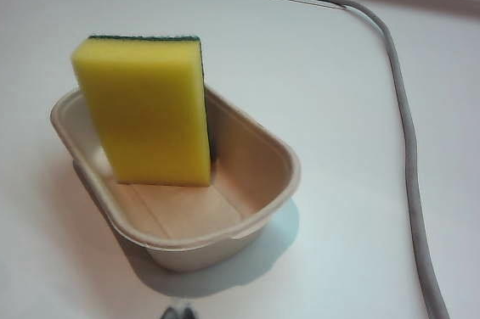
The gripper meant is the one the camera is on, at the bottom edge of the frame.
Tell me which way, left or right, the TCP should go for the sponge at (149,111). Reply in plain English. The lateral correction needed for the sponge at (149,111) is to the left.
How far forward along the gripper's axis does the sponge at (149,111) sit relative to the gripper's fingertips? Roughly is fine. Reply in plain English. For the fingertips to be even with the sponge at (149,111), the arm must advance 15 centimeters.
